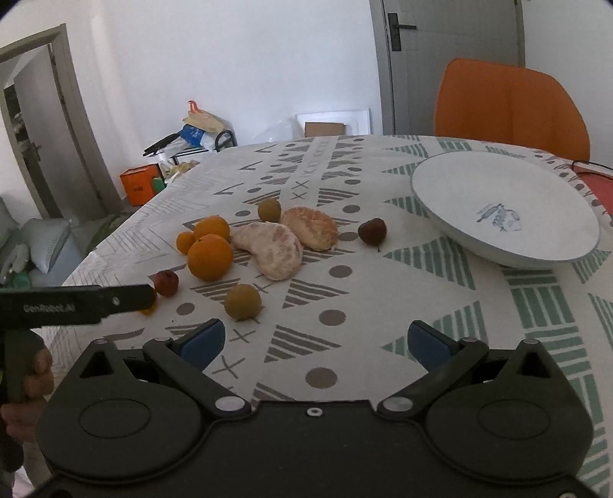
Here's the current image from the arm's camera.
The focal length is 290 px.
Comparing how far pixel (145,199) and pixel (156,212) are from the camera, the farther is pixel (145,199).
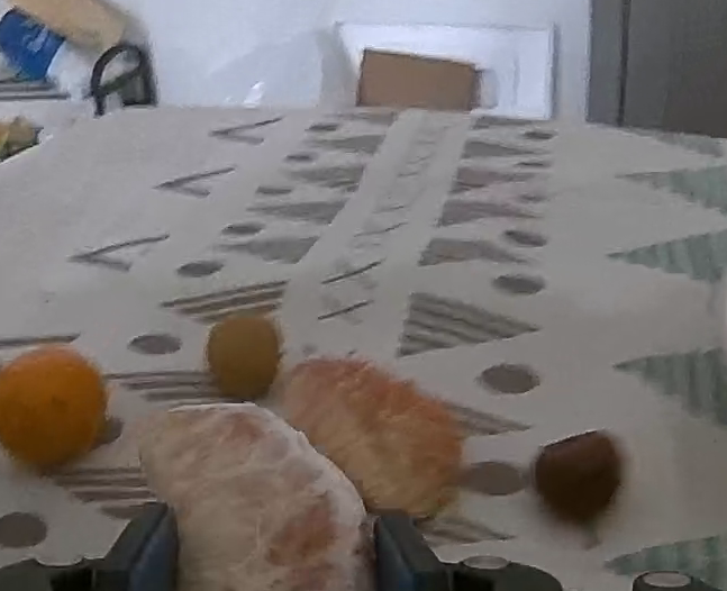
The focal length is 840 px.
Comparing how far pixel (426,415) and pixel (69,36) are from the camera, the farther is pixel (69,36).
